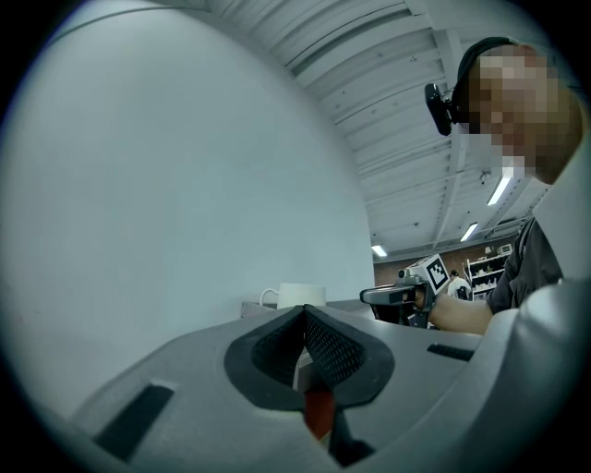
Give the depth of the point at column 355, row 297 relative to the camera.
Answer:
Estimated at 28.2 in.
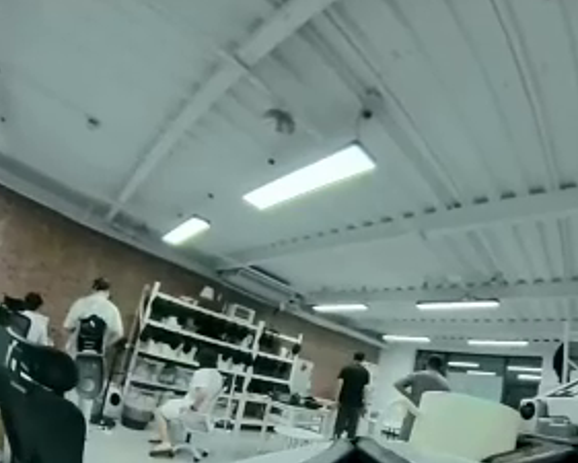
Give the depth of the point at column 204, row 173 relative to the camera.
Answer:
Estimated at 131.9 in.
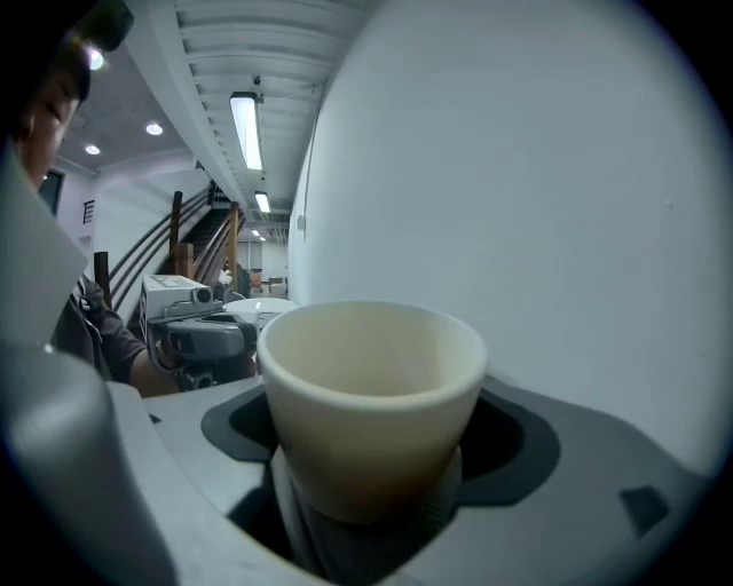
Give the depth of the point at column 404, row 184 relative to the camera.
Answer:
Estimated at 9.4 in.
